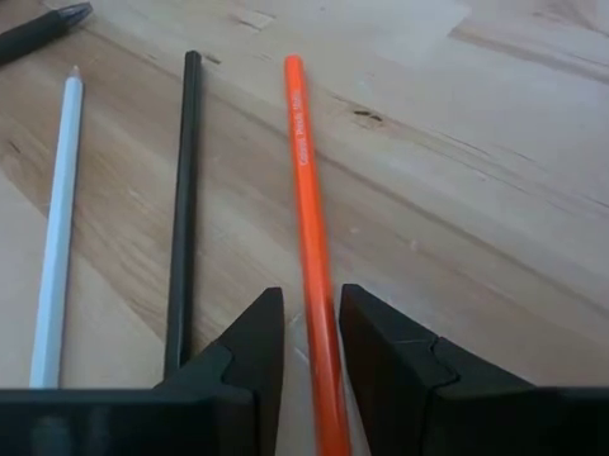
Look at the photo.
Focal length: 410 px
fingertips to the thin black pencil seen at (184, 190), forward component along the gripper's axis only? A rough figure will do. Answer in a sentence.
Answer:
The thin black pencil seen at (184, 190) is 39 millimeters ahead.
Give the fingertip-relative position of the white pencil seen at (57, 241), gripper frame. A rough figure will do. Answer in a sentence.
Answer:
That's 82 millimeters left, 4 millimeters up and 30 millimeters forward.
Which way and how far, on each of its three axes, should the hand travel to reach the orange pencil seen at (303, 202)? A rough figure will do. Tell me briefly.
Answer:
1 millimeter left, 19 millimeters up and 26 millimeters forward.
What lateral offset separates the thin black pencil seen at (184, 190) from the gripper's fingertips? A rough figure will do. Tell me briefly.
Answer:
41 millimeters left.
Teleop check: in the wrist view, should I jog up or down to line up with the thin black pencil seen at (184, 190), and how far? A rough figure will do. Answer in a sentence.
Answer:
That's 19 millimeters up, gripper frame.
